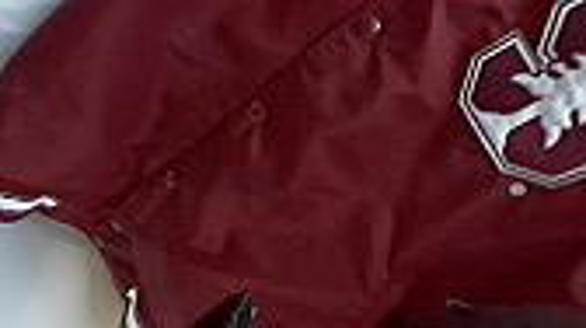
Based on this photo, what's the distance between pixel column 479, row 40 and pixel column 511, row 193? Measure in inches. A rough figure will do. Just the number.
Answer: 4
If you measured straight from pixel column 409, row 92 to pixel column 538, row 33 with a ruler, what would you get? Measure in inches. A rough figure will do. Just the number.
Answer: 3
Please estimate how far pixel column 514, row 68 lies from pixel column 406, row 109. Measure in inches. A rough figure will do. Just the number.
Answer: 2
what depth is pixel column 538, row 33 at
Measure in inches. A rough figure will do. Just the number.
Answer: 6
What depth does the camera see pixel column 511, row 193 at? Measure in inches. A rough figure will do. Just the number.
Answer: 7
